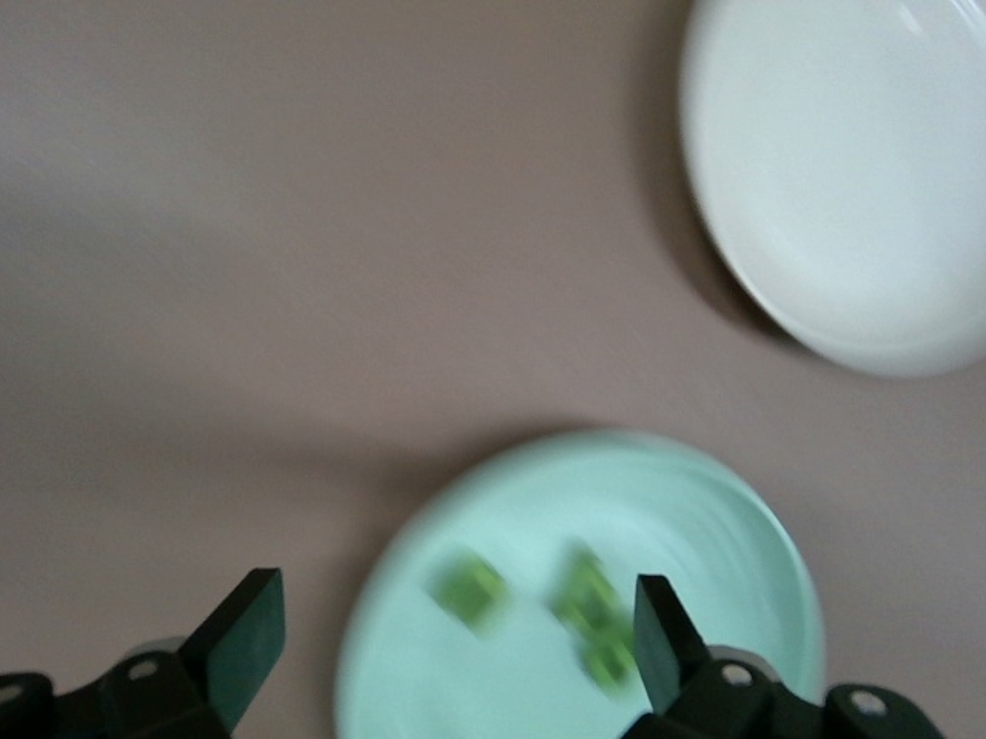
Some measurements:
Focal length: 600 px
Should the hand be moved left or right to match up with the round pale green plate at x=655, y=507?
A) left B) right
B
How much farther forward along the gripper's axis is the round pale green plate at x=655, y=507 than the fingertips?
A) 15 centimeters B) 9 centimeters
B
